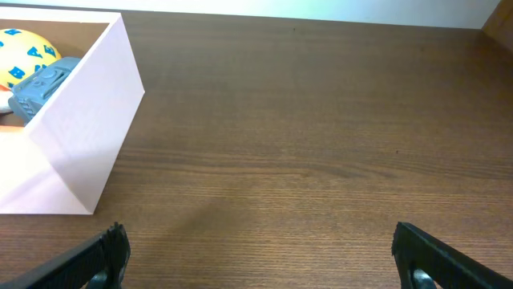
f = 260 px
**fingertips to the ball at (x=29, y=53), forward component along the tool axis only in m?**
Close to 0.198 metres.

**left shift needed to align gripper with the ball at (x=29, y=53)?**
Yes.

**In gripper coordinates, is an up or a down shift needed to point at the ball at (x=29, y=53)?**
It's up.

